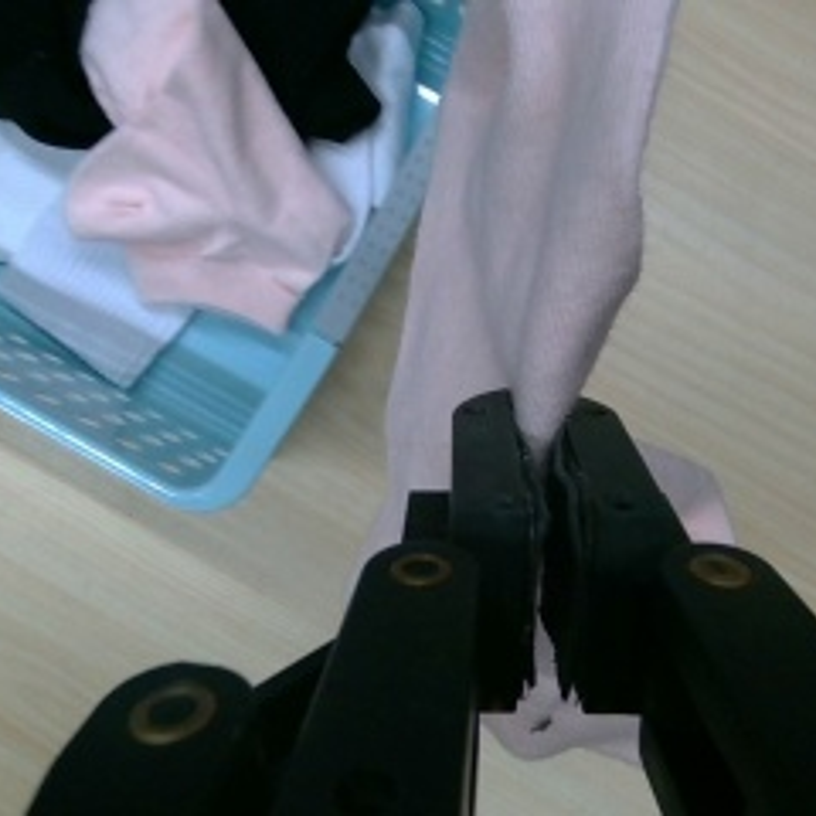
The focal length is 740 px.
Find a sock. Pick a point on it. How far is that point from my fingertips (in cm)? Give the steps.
Where the fingertips would meet: at (523, 450), depth ≈ 11.2 cm
Sock: at (198, 188), depth ≈ 25.6 cm
Forward = object depth - fingertip depth = 25.6 - 11.2 = 14.4 cm
Right of the fingertips ≈ -10.1 cm
Down from the fingertips ≈ -8.3 cm
Total distance = √(forward² + right² + down²) = √(14.4² + (-10.1)² + (-8.3)²) = 19.4 cm
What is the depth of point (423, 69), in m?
0.30
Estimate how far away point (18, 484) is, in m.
0.30
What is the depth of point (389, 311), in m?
0.30
